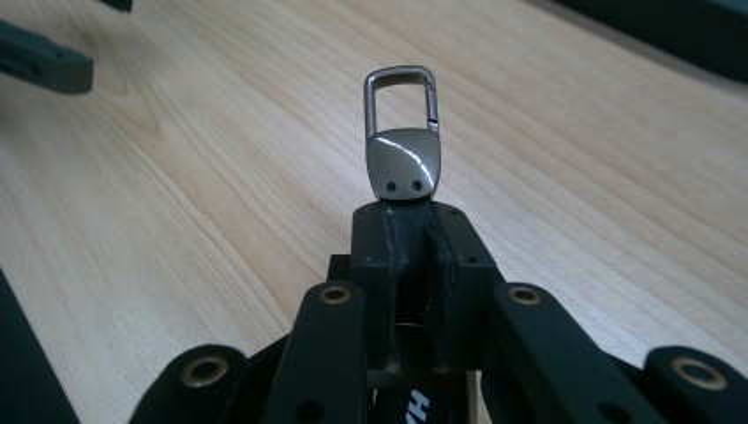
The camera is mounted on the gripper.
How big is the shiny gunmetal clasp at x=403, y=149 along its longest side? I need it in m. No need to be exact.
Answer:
I'd put the shiny gunmetal clasp at x=403, y=149 at 0.03 metres.
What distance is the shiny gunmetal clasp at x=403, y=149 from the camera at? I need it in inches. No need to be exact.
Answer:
Estimated at 4 inches.
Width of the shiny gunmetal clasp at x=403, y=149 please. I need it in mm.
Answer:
Probably around 18 millimetres.
